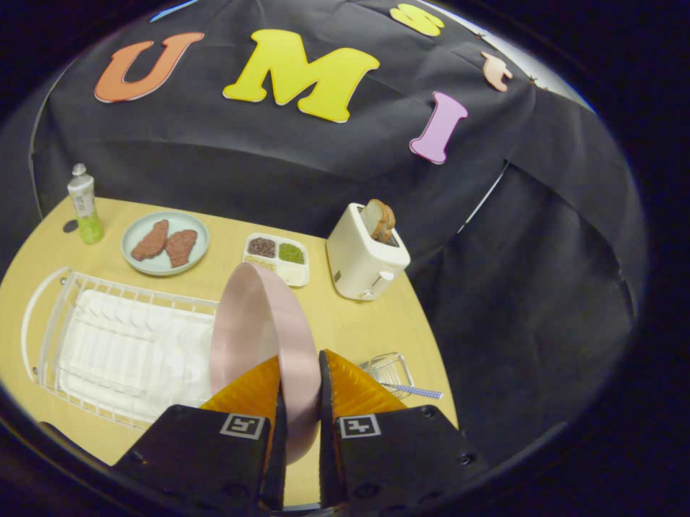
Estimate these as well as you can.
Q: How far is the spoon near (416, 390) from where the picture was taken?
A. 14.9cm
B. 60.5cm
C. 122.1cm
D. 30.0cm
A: D. 30.0cm
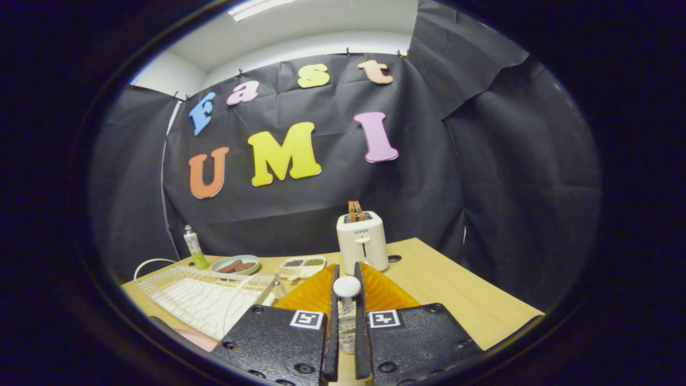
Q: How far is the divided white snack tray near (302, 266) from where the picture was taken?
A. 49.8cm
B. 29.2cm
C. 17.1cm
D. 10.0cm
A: A. 49.8cm
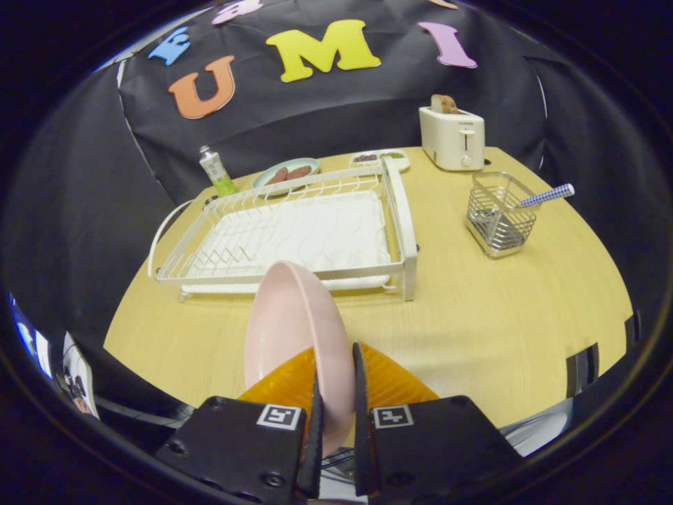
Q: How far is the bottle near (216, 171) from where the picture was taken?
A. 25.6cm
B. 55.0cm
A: B. 55.0cm
